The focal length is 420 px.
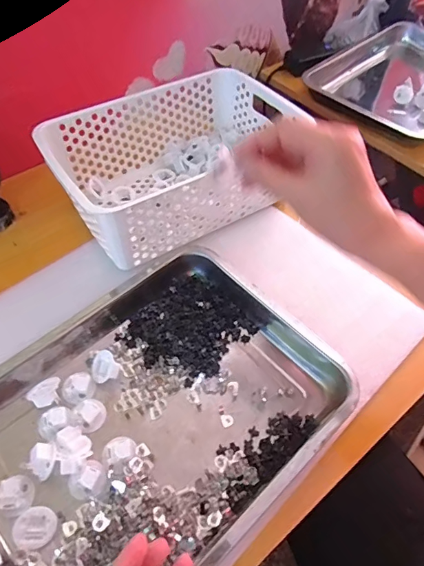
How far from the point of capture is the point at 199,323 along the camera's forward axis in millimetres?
506

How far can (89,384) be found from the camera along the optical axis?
461 mm

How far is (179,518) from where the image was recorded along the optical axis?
1.281 ft

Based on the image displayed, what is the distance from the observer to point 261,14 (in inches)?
31.16

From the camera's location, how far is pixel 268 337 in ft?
1.64

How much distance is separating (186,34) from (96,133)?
0.26 meters

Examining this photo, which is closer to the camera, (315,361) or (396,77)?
(315,361)

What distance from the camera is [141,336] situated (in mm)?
500

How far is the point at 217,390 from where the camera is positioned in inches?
18.49

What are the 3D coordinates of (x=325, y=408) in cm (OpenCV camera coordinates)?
(12.1, 13.4, 45.2)

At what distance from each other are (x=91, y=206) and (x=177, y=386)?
0.721 feet

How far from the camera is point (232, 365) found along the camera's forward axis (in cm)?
48.6

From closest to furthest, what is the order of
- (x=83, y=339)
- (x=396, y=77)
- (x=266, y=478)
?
(x=266, y=478)
(x=83, y=339)
(x=396, y=77)

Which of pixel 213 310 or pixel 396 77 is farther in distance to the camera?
pixel 396 77

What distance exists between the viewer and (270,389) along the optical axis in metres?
0.47

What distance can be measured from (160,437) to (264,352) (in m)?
0.15

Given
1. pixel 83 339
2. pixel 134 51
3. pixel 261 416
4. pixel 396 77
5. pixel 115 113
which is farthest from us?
pixel 396 77

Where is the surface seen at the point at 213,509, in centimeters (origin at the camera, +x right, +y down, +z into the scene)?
(0.2, 21.3, 39.9)

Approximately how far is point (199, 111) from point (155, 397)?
1.522 ft

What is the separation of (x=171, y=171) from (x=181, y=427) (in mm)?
400

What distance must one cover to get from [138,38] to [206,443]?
617mm

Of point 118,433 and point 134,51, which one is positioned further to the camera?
point 134,51

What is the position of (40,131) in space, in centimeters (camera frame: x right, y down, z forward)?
(-23.1, -20.3, 56.9)
